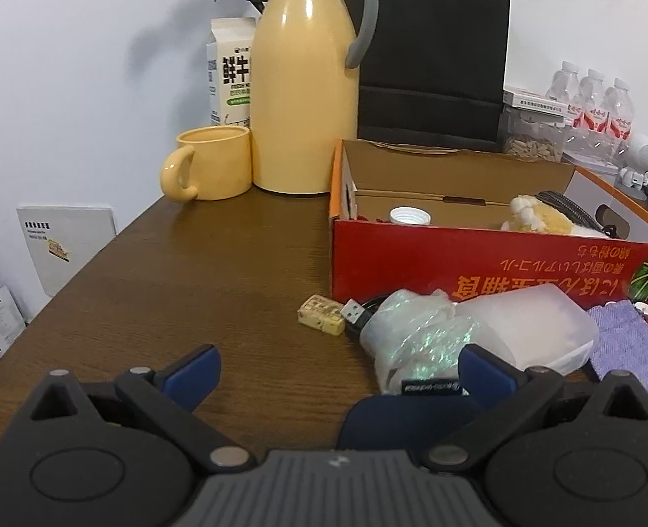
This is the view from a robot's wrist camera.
Prompt: Check: the point at (566, 244) nearer than 50 centimetres to camera? True or false?
Response: true

Prompt: how far away is the point at (92, 33) from the camera in this shot
[centimetres] Tell me briefly.
Response: Depth: 59.3 centimetres.

Prompt: Determine the distance from the point at (459, 152) to the point at (120, 312). [centimetres] Answer in a sentence.
Response: It's about 39.9 centimetres.

Prompt: depth check: the point at (120, 312) beyond the point at (36, 253)? True or false?
Response: false

Prompt: please estimate depth for the point at (459, 152)
[centimetres] Answer in a sentence.
Response: It's 41.9 centimetres away.

Prompt: In the actual world, the point at (566, 244) is how far from the point at (293, 377)? [centimetres] Answer in a sentence.
Response: It comes to 20.9 centimetres.

Prompt: The point at (92, 33) from the point at (36, 253), distance? [centimetres] Tell me briefly.
Response: 70.9 centimetres

